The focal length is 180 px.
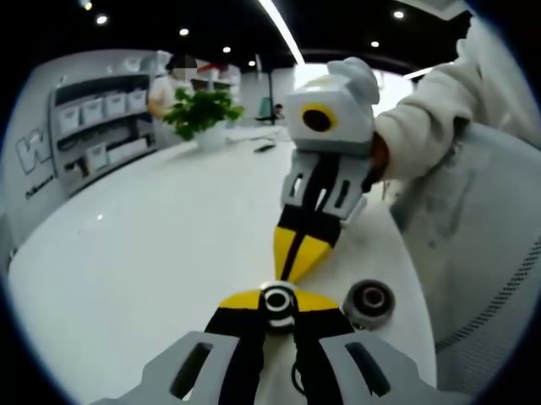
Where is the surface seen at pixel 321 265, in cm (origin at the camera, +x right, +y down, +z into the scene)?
(4.6, 5.8, 17.0)

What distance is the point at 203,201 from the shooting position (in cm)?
30.5

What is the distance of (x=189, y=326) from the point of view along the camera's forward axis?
0.111 metres

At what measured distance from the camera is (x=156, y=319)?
0.110 m

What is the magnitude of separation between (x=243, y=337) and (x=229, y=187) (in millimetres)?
317

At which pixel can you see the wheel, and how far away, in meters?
(277, 302), 0.116 meters

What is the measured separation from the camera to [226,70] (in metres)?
3.206

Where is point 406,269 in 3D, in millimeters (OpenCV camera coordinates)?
(141, 67, 148)

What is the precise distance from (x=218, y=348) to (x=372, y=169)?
166 millimetres

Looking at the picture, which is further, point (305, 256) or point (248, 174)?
point (248, 174)

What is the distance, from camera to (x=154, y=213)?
0.275 meters

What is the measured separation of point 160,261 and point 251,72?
5.643m

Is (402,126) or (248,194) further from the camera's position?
(248,194)

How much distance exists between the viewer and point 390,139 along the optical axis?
0.557 ft

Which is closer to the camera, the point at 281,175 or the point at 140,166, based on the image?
the point at 281,175

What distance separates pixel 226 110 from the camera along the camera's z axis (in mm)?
650

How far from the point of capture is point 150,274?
0.155 metres

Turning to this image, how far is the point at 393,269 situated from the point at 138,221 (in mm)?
382
